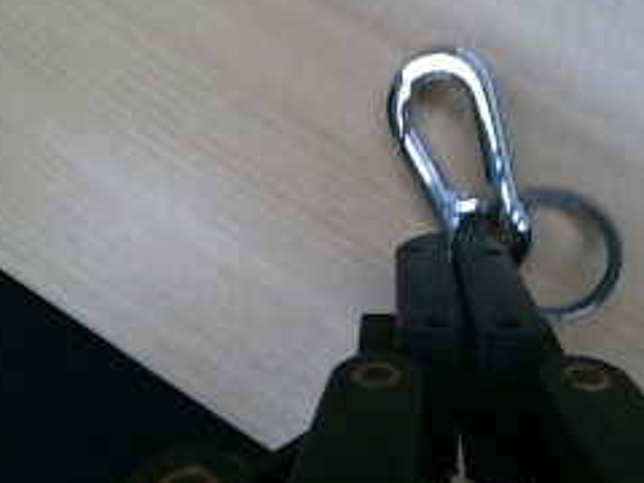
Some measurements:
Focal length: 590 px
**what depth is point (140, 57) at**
14.5 centimeters

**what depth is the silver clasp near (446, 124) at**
12.6 centimeters

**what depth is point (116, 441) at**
14.8 centimeters

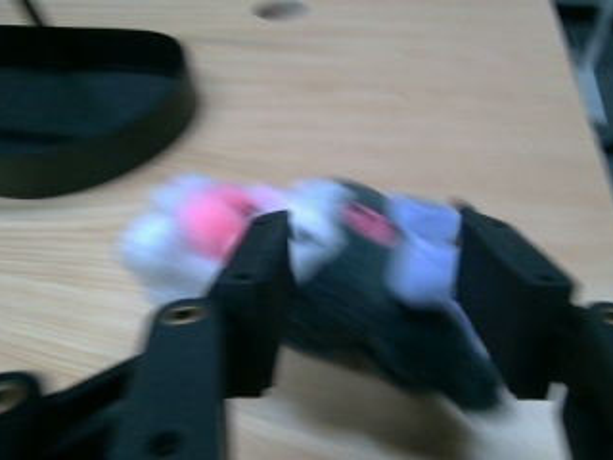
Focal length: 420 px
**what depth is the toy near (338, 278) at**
10.9 centimeters

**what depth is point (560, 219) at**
18.5 centimeters

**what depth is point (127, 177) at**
24.8 centimeters

